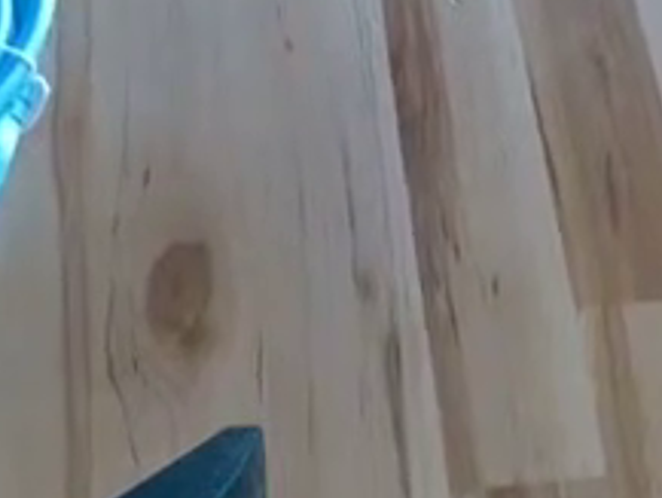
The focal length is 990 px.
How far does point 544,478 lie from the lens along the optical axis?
0.837 ft

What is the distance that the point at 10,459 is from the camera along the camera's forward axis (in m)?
0.243

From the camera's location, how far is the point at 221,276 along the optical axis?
0.270m

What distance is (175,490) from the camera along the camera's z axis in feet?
0.285

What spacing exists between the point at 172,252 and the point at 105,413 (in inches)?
1.88

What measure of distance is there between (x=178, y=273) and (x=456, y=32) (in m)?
0.121

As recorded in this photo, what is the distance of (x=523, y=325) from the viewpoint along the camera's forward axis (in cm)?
27.4

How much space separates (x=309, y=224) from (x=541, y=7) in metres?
0.115

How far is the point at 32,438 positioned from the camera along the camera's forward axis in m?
0.245

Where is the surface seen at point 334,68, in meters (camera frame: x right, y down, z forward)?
(0.002, -0.055, 0.305)

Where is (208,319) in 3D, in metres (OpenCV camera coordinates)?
(-0.032, 0.019, 0.264)

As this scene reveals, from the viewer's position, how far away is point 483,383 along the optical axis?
26.5 cm

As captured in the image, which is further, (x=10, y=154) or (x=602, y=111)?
(x=602, y=111)

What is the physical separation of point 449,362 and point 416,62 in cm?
9.9

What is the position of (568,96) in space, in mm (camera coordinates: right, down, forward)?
(76, -48, 312)

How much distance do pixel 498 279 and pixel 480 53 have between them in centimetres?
7.9

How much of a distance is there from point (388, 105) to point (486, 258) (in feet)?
0.186

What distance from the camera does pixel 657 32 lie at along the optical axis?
32.8 centimetres

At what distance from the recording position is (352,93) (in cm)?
30.2
